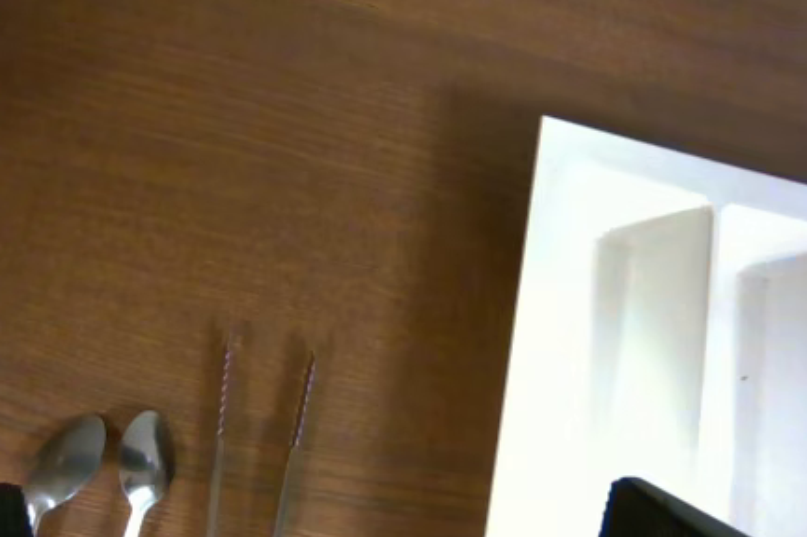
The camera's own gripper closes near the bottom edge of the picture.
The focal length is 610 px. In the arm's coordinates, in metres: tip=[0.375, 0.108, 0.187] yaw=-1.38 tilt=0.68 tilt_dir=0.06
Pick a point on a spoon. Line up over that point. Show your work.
Spoon: pixel (71, 450)
Spot straight below the gripper: (274, 461)
Error right in the picture ≈ -0.091 m
Error up in the picture ≈ 0.004 m
Picture right, in the arm's axes = (cos(yaw), sin(yaw)) = (cos(-1.38), sin(-1.38)) = (0.190, -0.982)
Picture up, in the arm's axes = (-sin(yaw), cos(yaw)) = (0.982, 0.190)
Move = error right * picture right + error up * picture up = -0.091 * (0.190, -0.982) + 0.004 * (0.982, 0.190) = (-0.013, 0.090) m
New position = tip + move = (0.375, 0.108) + (-0.013, 0.090) = (0.362, 0.198) m
Length of the move = sqrt((-0.013)^2 + 0.090^2) = 0.091 m
Lined up before moving (within 0.02 m)? 0.091 >= 0.02, so no
